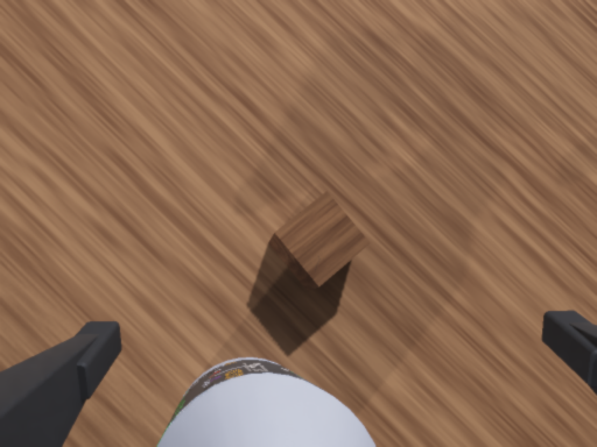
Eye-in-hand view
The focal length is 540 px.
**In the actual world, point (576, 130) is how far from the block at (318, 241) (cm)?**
Around 13.5 centimetres

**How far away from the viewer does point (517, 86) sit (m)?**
Around 0.239 metres

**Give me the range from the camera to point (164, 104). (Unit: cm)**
Around 21.4 centimetres

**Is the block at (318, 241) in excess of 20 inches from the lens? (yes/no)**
No

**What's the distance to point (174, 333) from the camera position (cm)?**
Around 19.8 centimetres

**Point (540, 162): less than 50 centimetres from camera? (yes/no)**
Yes

